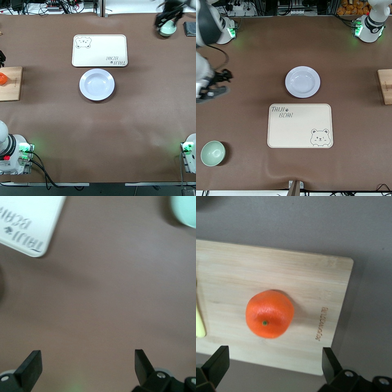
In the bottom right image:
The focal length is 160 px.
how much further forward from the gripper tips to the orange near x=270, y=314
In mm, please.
The orange near x=270, y=314 is 66 mm ahead.
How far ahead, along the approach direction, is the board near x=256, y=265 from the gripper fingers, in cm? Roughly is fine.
About 10 cm.
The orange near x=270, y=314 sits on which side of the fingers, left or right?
Looks like left.
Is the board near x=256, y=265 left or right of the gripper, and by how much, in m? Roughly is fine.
0.04 m to the left.
